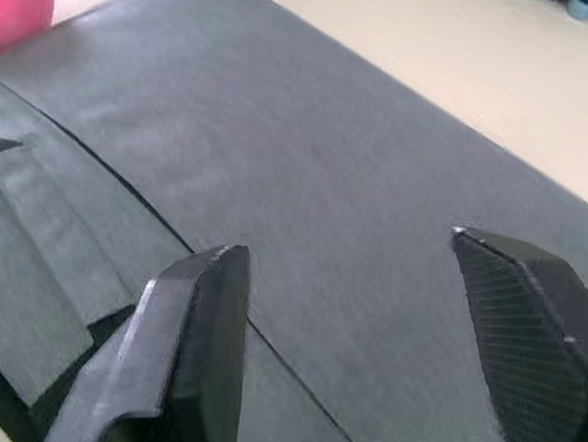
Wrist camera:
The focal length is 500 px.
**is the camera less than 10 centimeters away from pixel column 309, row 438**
No

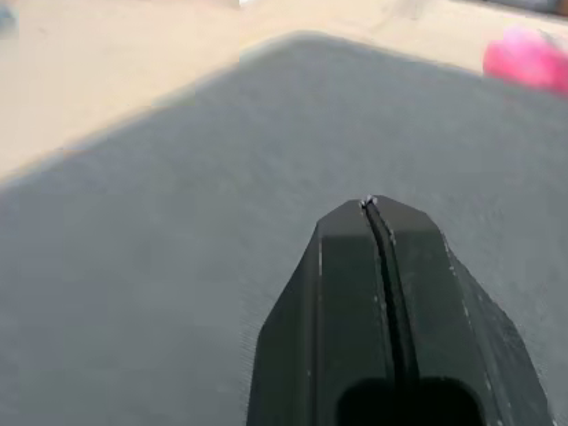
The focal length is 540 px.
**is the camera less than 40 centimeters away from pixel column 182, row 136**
Yes

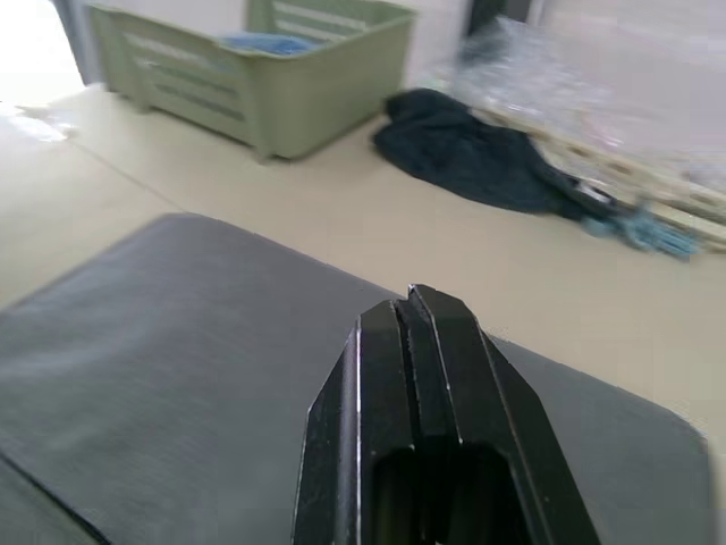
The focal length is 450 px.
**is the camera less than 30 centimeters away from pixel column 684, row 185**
No

